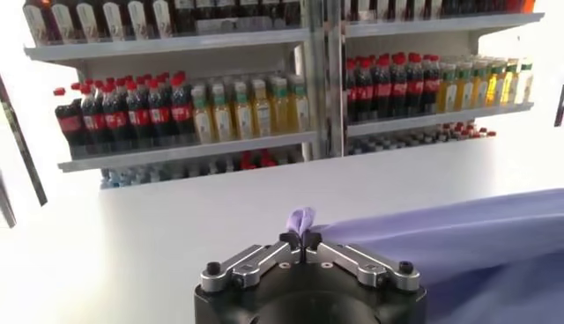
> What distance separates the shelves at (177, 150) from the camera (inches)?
Maybe 39 inches.
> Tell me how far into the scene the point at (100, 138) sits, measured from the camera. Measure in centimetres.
The depth is 98 centimetres.
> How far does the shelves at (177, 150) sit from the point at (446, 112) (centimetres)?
approx 105 centimetres
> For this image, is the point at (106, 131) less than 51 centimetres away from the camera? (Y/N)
N
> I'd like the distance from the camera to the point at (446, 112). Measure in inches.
46 inches from the camera.
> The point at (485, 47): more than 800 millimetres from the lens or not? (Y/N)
Y
